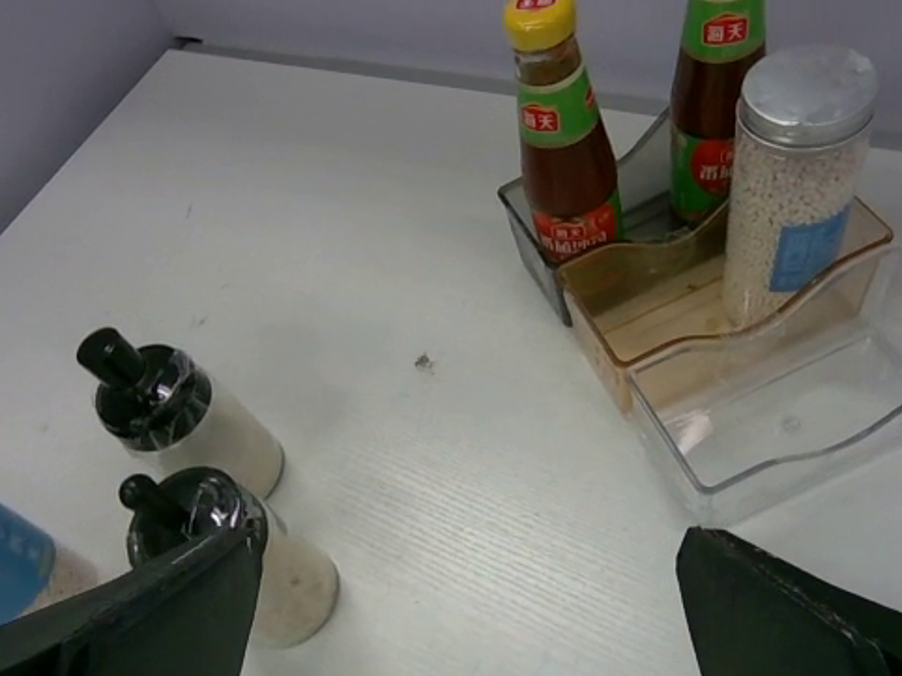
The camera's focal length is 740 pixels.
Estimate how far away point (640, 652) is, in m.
0.37
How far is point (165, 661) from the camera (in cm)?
10.8
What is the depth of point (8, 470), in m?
0.54
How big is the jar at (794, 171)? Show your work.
Real span: about 13.4 cm
Endpoints: (772, 311), (816, 45)
Apparent span = sqrt((816 - 772)^2 + (311 - 45)^2) = 270 px
